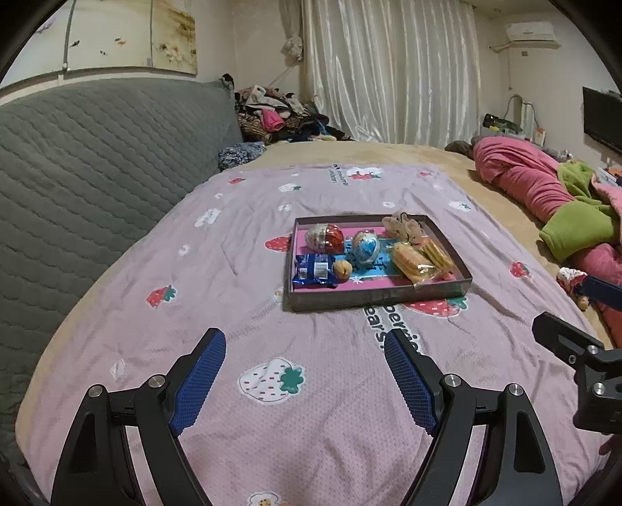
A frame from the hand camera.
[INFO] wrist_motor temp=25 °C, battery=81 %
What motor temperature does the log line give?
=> 25 °C
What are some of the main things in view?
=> Bed, tray of snacks, clothes pile, curtain, air conditioner
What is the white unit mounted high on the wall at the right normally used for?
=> It is an air conditioner, used to cool or heat the room.
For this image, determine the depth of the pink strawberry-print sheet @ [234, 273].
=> 42.0 cm or so.
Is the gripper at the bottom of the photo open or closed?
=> Open
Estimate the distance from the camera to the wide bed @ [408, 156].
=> It's about 114.4 cm away.
